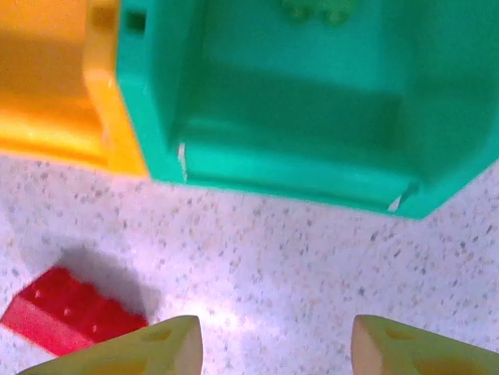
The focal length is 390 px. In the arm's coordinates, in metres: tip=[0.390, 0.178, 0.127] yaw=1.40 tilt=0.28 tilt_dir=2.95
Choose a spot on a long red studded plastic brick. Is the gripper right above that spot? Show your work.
Long red studded plastic brick: pixel (60, 313)
Going straight down, the gripper lands at: (273, 216)
Error right in the picture ≈ -0.103 m
Error up in the picture ≈ -0.040 m
Picture right, in the arm's axes = (cos(yaw), sin(yaw)) = (cos(1.40), sin(1.40)) = (0.170, 0.985)
Picture up, in the arm's axes = (-sin(yaw), cos(yaw)) = (-0.985, 0.170)
Move = error right × picture right + error up × picture up = -0.103 × (0.170, 0.985) + (-0.040) × (-0.985, 0.170) = (0.022, -0.108) m
New position = tip + move = (0.390, 0.178) + (0.022, -0.108) = (0.412, 0.070) m
Length of the move = √(0.022² + (-0.108)²) = 0.110 m
Lined up (within 0.02 m)? 0.110 ≥ 0.02, so no
